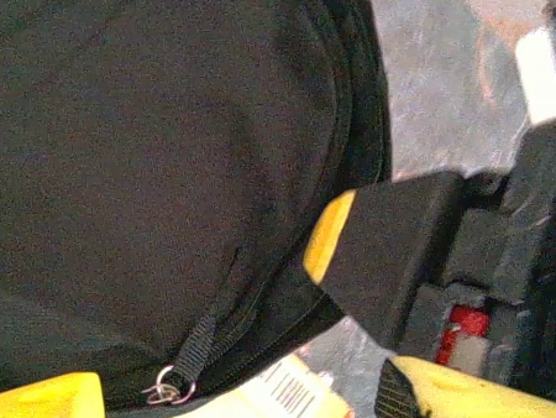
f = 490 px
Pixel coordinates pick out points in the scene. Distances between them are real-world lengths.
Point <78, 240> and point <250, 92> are 12 cm apart.
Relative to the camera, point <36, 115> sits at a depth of 22 cm.
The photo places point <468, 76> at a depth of 44 cm.
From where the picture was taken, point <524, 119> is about 45 cm away.
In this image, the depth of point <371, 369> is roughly 35 cm.
